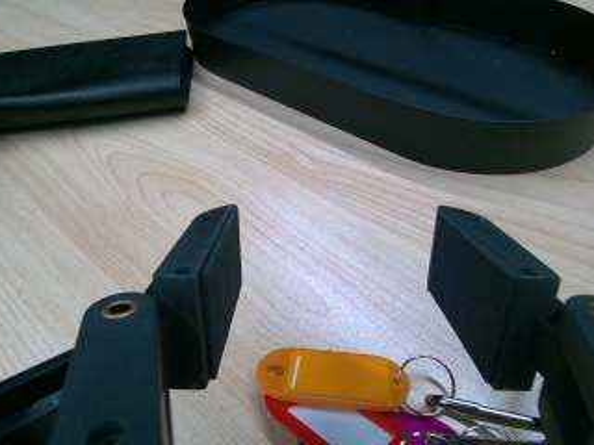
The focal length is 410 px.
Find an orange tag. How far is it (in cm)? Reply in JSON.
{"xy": [314, 377], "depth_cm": 12.5}
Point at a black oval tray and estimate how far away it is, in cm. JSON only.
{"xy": [479, 86], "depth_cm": 24.4}
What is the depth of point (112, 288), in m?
0.162
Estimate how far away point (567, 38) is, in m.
0.248
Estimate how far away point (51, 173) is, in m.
0.214
